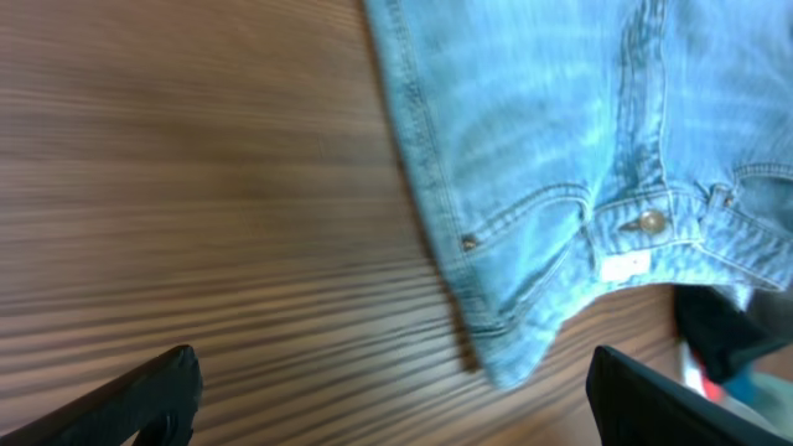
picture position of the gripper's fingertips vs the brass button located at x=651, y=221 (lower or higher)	Lower.
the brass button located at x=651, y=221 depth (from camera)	29 cm.
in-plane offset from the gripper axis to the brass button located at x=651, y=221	18 cm to the right; 5 cm down.
